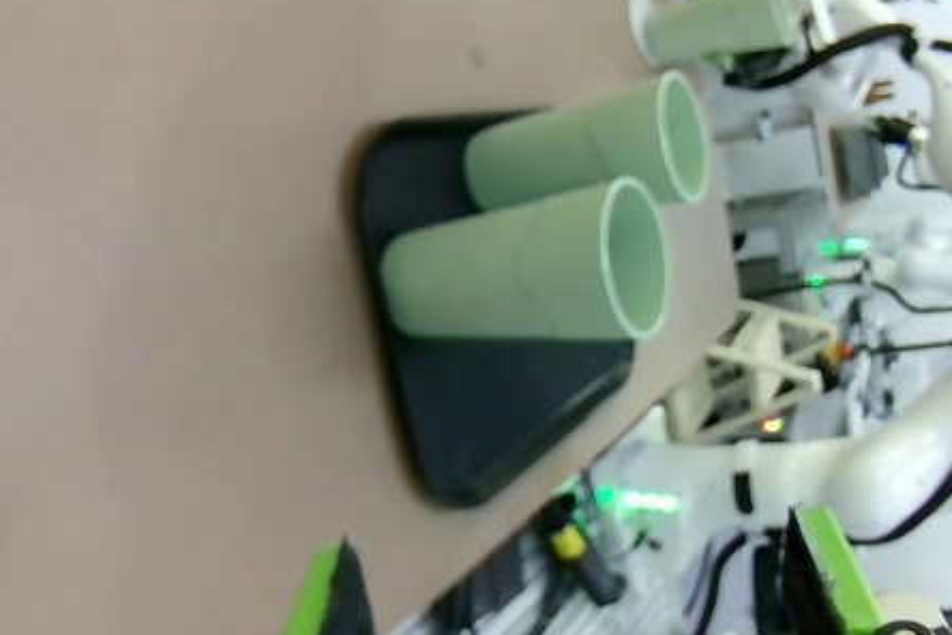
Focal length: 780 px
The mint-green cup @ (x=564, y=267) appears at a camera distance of 39.2 cm.
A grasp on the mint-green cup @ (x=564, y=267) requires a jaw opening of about 7.3 cm.
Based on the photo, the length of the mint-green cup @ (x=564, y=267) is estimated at 16.9 cm.
